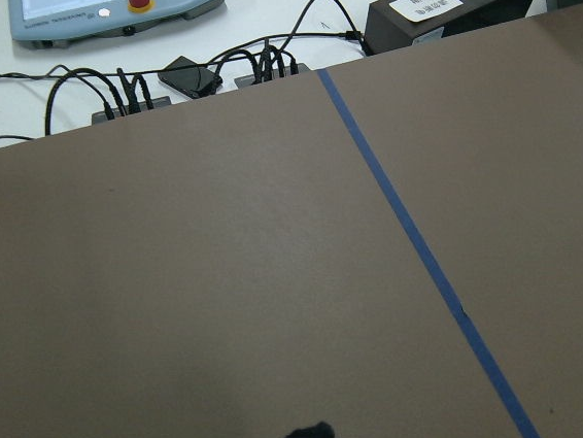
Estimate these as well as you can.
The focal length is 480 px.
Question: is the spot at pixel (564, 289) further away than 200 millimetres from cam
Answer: Yes.

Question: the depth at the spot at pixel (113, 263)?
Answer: About 35.3 centimetres from the camera.

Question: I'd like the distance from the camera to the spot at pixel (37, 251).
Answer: Roughly 35.6 centimetres from the viewpoint.

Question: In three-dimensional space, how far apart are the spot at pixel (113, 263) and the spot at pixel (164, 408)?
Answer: Straight line: 11.4 centimetres.

